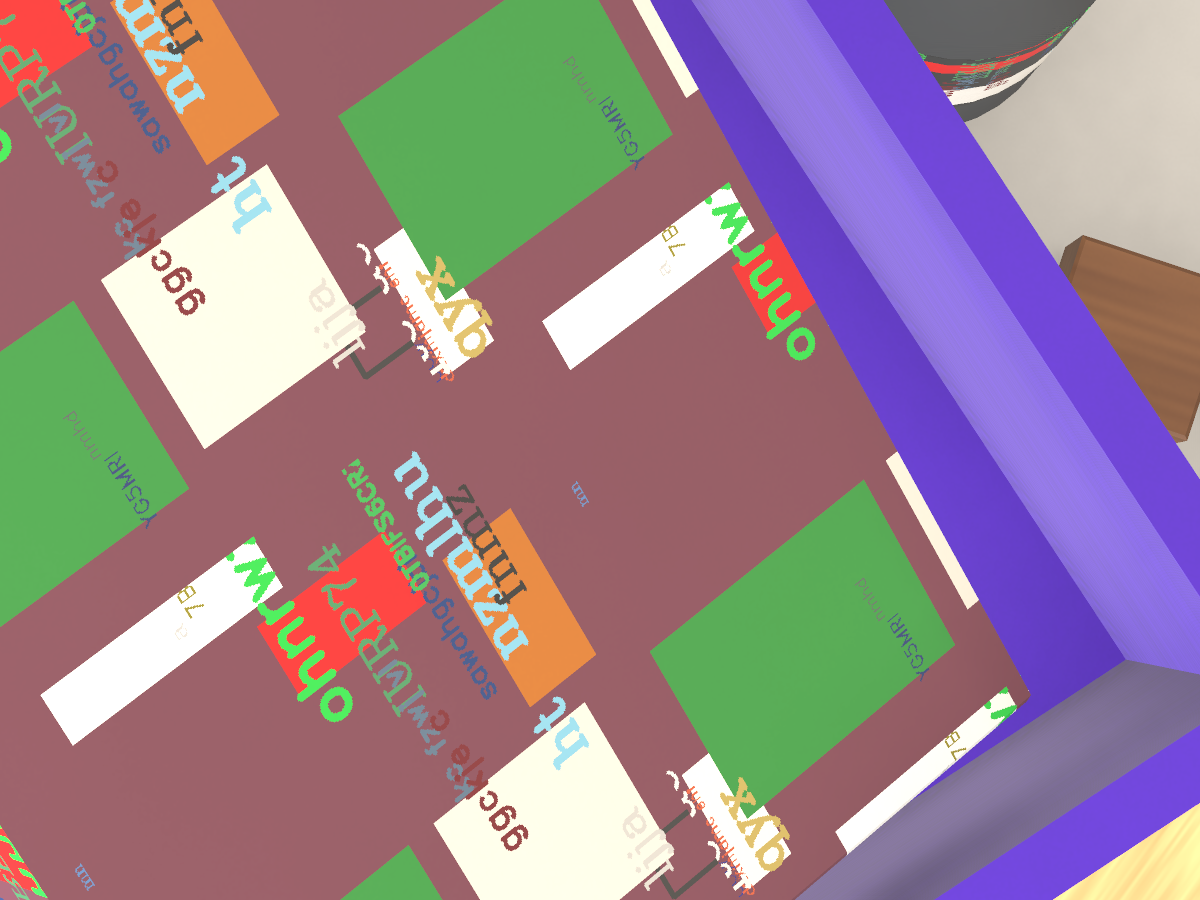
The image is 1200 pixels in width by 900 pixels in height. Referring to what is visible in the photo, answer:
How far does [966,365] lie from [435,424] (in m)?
0.17

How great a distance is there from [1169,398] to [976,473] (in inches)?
1.92

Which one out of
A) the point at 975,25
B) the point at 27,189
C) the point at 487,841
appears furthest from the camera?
the point at 975,25

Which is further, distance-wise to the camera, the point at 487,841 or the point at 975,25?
the point at 975,25

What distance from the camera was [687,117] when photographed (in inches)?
24.68

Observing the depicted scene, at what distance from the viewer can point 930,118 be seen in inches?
25.28

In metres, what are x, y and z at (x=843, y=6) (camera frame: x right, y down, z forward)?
(0.040, -0.073, 0.643)

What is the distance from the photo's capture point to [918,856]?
0.71m

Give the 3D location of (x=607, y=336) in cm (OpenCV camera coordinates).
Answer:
(0.1, -1.8, 62.1)

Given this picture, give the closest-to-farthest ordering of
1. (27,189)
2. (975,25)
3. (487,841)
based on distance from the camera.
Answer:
1. (27,189)
2. (487,841)
3. (975,25)

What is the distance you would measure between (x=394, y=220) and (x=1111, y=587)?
208 millimetres

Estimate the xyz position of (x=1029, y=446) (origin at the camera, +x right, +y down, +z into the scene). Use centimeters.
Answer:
(8.1, -0.1, 73.5)

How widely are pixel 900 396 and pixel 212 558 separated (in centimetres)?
25.2

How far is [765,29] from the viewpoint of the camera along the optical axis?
0.72 metres

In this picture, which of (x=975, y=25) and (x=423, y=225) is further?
(x=975, y=25)

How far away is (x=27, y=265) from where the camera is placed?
57.2 cm

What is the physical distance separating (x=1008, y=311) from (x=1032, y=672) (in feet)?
0.58

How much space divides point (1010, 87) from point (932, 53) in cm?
8.3

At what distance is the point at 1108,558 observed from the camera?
2.382 ft

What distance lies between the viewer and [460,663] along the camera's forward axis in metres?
0.61

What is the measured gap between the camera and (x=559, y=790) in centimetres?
61.9

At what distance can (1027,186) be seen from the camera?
812 millimetres
